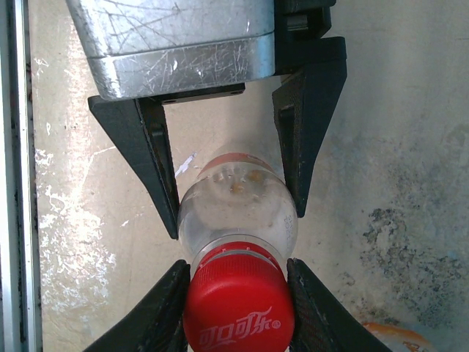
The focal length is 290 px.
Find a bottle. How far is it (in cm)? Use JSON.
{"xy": [238, 220], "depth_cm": 12.2}
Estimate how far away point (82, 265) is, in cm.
30.9
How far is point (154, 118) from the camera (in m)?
0.130
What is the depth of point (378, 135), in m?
0.337
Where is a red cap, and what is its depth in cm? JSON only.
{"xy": [238, 311], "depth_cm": 7.7}
